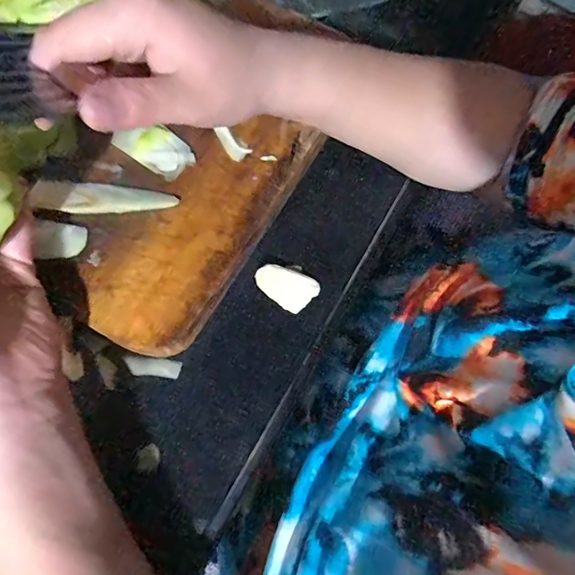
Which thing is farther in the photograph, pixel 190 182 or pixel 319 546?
pixel 190 182

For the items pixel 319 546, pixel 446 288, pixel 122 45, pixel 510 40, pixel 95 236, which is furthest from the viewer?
pixel 510 40

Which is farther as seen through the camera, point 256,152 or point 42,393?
point 256,152

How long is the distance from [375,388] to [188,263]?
0.143 metres

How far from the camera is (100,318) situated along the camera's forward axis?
282 mm

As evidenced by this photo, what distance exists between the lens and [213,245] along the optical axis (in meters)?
0.298

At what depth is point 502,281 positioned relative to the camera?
25.4cm

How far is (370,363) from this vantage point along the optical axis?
0.900 ft

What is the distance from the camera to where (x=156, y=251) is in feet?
0.965

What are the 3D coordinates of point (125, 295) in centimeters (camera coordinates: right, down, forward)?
(-10.4, 0.5, 28.5)

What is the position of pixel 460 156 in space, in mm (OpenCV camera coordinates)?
(118, -90, 305)

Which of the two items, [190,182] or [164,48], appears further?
[190,182]

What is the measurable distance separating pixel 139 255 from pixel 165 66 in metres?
0.127

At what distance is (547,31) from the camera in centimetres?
40.1

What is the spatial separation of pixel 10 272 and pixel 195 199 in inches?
4.73

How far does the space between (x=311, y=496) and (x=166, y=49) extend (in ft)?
0.780

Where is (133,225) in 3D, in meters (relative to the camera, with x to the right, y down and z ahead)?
(-0.103, -0.042, 0.300)

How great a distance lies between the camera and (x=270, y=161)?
0.318 m

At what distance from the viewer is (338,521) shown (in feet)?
0.741

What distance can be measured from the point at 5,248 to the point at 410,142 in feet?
0.843

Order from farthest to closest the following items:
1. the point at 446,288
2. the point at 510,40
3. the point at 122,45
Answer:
the point at 510,40
the point at 446,288
the point at 122,45

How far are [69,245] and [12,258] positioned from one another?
4.4 cm

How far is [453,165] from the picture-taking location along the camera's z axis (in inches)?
12.28
